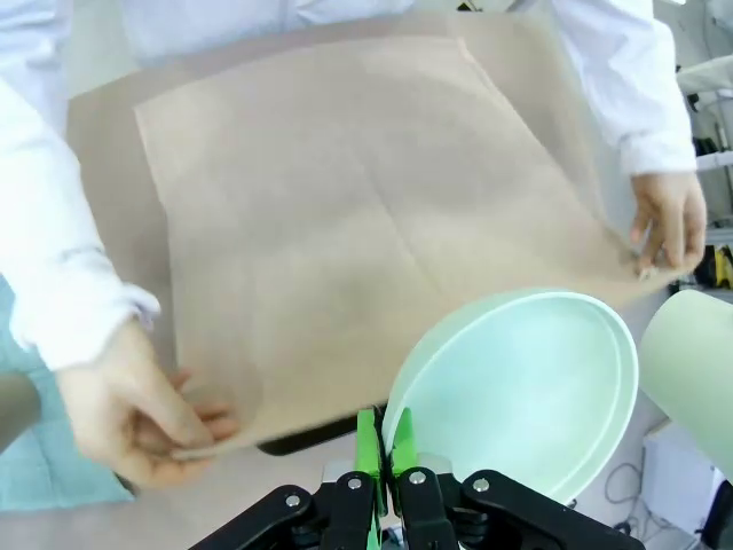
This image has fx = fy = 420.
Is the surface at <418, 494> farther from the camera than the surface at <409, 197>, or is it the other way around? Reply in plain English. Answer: It's the surface at <409, 197>.
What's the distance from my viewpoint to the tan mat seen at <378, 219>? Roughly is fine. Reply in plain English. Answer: The tan mat seen at <378, 219> sits about 0.40 meters away.
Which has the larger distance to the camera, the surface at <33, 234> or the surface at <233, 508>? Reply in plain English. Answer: The surface at <233, 508> is more distant.
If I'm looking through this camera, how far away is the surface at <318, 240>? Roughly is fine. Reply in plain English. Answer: Approximately 0.38 meters.
